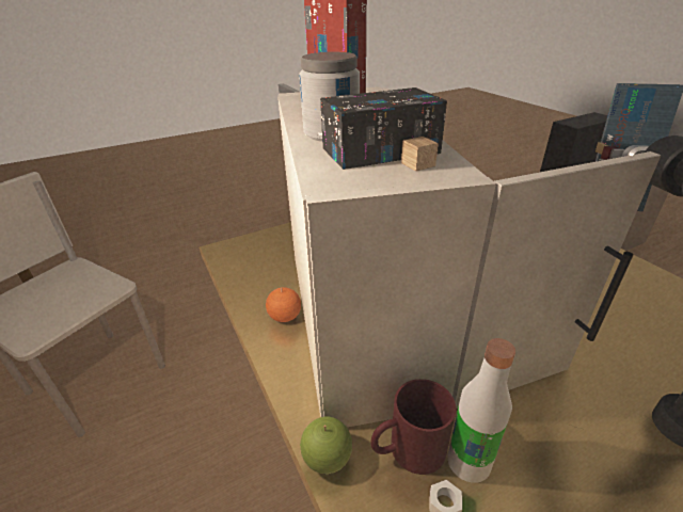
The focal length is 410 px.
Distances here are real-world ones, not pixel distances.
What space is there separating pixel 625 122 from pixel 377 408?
0.592 metres

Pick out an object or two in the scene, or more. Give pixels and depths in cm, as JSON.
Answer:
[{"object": "box", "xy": [379, 125], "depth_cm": 46.1}, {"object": "mug", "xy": [424, 413], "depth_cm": 61.3}, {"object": "jar", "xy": [324, 83], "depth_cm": 50.9}, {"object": "bottle", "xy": [482, 415], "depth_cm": 48.0}]

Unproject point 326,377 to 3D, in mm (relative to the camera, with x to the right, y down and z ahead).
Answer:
(-21, 165, 556)

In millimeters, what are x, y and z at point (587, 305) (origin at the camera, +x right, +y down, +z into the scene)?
(372, 75, 618)

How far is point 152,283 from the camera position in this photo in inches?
92.57

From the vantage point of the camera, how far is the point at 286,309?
788 mm

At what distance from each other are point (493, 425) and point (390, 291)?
198mm

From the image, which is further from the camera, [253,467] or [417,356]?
[253,467]

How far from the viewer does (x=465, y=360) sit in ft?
1.916

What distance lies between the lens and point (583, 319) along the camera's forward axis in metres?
0.635

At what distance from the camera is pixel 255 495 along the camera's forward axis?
137.2 cm

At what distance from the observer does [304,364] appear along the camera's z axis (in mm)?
735

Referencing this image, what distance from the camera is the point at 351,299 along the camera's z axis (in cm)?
48.7

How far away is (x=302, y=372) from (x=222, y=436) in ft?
3.393

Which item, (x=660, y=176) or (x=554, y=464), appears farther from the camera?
(x=554, y=464)

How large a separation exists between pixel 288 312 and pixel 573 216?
50.9cm

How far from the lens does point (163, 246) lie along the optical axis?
8.759ft

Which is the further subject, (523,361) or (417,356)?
(523,361)
